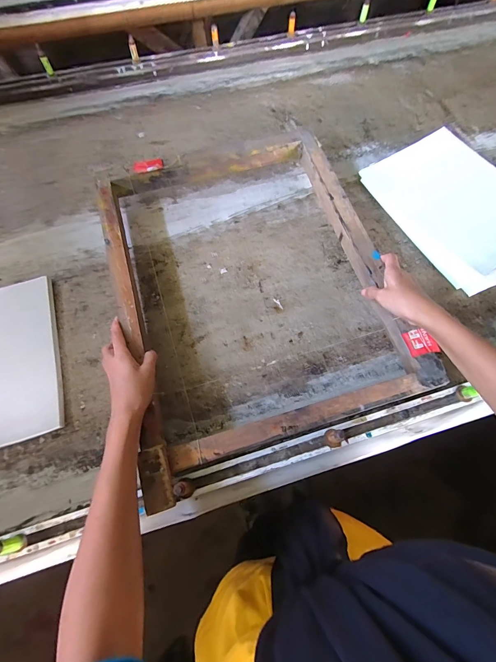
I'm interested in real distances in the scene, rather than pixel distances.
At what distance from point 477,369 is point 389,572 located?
0.241 metres

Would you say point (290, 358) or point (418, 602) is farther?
point (290, 358)

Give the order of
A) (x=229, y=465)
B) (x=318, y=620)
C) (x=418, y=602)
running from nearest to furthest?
(x=418, y=602), (x=318, y=620), (x=229, y=465)

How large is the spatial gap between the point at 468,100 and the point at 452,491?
1151mm

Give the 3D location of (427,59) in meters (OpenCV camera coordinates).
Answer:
(0.439, -0.664, 0.794)

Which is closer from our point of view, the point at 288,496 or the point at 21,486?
the point at 21,486

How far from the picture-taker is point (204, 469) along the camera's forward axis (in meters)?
0.395

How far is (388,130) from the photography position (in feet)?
2.286

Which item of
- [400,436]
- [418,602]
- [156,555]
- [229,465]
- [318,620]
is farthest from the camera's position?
[156,555]

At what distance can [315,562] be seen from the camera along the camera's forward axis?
14.94 inches

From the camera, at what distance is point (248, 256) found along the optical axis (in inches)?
22.47

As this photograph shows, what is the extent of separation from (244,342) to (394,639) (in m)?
0.368

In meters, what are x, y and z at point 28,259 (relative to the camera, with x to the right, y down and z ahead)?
(-0.379, -0.124, 0.566)

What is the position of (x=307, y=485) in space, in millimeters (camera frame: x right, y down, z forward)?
(233, 599, 1274)

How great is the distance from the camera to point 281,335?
0.509 m

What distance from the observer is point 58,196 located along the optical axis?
62.8 centimetres

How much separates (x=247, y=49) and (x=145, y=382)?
835mm

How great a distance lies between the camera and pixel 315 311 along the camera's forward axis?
0.526 meters

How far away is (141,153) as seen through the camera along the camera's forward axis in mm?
667

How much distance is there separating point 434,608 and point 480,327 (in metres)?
0.439

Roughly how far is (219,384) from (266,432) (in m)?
0.110

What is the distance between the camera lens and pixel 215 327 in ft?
1.694
